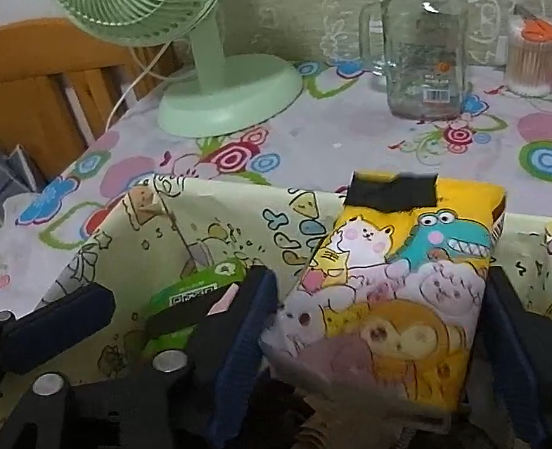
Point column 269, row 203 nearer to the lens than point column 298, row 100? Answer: yep
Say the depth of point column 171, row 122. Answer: roughly 0.455 m
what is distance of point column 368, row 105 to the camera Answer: roughly 0.414 m
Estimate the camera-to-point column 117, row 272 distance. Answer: roughly 0.195 m
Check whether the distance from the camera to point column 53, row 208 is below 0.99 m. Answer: yep
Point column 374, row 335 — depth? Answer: roughly 0.101 m
